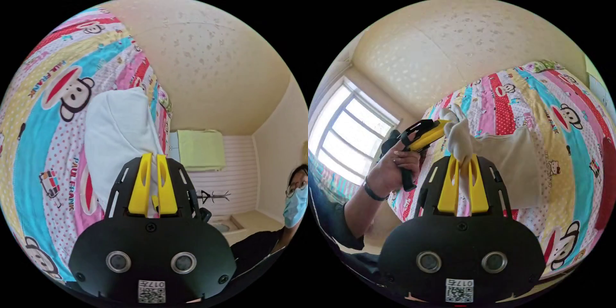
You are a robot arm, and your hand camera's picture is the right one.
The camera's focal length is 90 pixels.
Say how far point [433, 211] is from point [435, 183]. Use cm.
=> 2.6
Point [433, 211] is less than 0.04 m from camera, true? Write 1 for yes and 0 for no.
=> 0
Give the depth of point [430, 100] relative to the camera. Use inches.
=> 51.5
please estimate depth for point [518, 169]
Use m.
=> 0.276
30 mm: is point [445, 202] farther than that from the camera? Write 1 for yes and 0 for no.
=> 1
